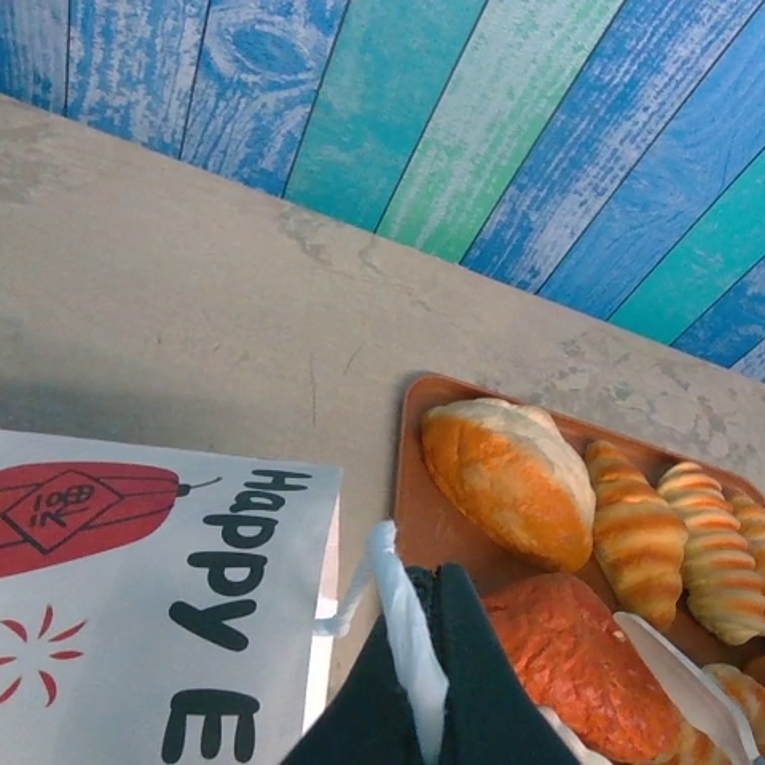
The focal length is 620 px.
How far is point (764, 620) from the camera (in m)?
0.470
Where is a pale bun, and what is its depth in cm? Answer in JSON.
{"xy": [509, 475], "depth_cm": 41.3}
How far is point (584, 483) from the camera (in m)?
0.439
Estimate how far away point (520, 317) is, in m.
0.619
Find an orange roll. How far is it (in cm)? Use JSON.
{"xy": [585, 671], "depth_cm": 31.6}
